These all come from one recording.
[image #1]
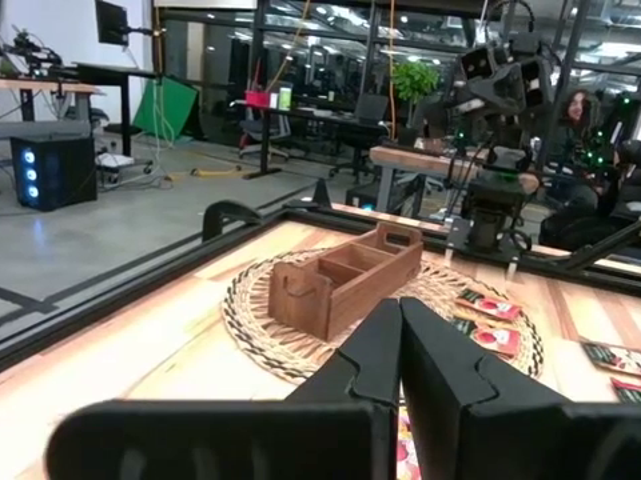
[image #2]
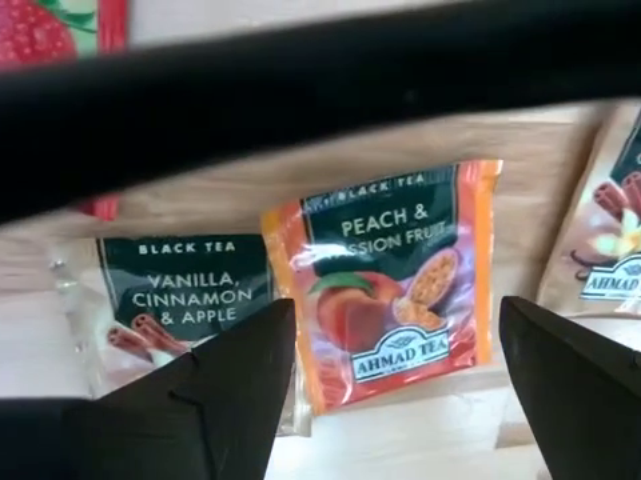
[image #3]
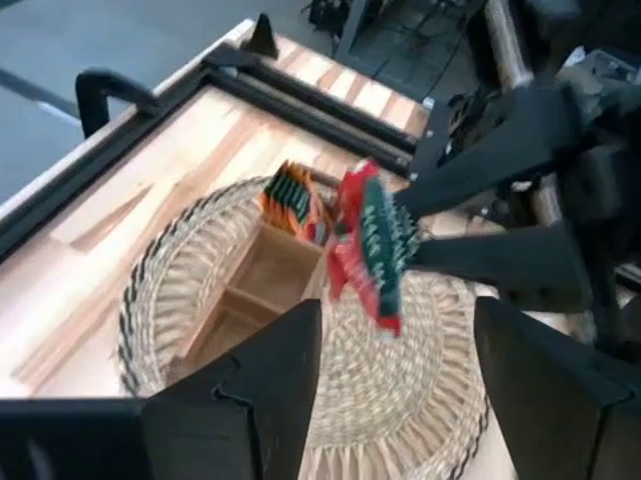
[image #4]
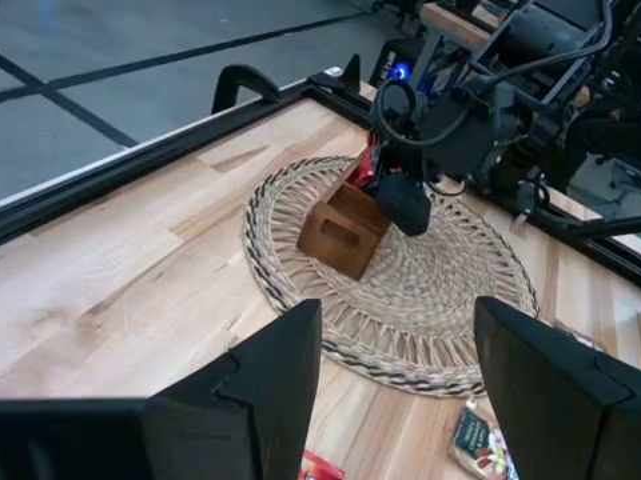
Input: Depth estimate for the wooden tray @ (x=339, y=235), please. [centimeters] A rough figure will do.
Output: Its depth is about 44 centimeters.
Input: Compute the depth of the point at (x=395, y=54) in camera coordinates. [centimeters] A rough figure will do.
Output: Around 265 centimeters.
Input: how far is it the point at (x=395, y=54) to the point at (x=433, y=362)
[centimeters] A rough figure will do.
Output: roughly 260 centimeters
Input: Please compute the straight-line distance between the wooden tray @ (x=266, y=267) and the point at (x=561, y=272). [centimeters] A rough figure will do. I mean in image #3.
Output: That's roughly 34 centimeters.
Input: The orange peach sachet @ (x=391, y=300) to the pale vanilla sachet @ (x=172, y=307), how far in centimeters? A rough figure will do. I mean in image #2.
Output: Approximately 6 centimeters.
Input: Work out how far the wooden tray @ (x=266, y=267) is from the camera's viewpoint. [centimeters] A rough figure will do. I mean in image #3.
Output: I'd say 44 centimeters.
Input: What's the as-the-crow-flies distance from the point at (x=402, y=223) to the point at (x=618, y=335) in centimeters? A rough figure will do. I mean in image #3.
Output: I get 8 centimeters.
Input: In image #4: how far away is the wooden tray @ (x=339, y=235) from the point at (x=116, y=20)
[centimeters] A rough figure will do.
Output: About 290 centimeters apart.
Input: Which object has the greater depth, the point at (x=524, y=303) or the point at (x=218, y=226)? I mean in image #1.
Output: That's the point at (x=218, y=226).
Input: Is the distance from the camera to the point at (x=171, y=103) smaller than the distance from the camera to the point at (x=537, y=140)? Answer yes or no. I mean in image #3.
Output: no
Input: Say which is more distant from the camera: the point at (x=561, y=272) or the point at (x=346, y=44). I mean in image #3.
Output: That's the point at (x=346, y=44).
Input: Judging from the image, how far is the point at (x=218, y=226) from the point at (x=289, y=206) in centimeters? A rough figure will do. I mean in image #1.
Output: Roughly 16 centimeters.
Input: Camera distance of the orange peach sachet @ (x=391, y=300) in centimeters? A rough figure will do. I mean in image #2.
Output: It's roughly 13 centimeters from the lens.
